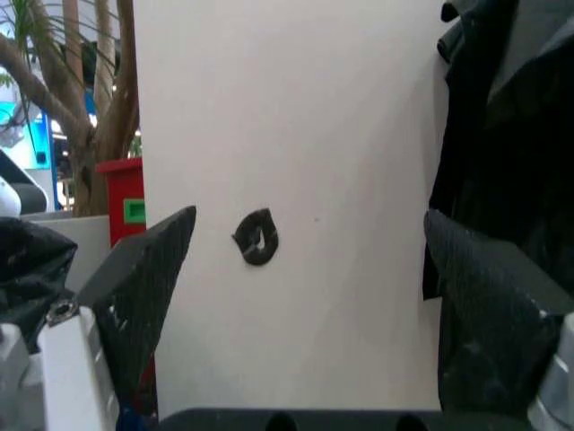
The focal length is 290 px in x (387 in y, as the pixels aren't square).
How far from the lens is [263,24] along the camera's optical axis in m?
0.428

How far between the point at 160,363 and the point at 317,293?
0.277m

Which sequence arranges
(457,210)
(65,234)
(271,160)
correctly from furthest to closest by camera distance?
1. (65,234)
2. (271,160)
3. (457,210)

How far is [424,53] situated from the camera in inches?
16.29

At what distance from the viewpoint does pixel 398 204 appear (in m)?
0.434

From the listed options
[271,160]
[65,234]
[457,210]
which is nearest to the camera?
[457,210]

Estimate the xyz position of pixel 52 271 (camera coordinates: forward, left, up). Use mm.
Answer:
(388, 312, -55)

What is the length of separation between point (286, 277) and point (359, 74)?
0.252m

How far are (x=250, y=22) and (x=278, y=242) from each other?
0.249 m

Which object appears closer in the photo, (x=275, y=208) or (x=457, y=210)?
(x=457, y=210)

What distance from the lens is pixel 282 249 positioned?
17.88 inches

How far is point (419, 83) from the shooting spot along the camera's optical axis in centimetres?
41.8

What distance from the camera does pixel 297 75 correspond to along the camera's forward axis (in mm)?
431

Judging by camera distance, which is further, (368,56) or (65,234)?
(65,234)

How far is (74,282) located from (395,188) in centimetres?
67.2

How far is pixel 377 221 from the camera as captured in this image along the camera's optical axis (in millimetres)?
438

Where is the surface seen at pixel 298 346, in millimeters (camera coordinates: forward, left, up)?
(463, -21, -153)

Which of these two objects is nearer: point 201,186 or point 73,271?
point 201,186

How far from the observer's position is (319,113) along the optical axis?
433mm

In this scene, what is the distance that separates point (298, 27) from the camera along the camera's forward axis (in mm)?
425

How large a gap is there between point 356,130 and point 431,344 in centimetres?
27.0

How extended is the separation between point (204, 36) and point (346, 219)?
11.74 inches

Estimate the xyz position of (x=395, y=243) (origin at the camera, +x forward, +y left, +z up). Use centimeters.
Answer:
(43.8, -16.7, -3.0)
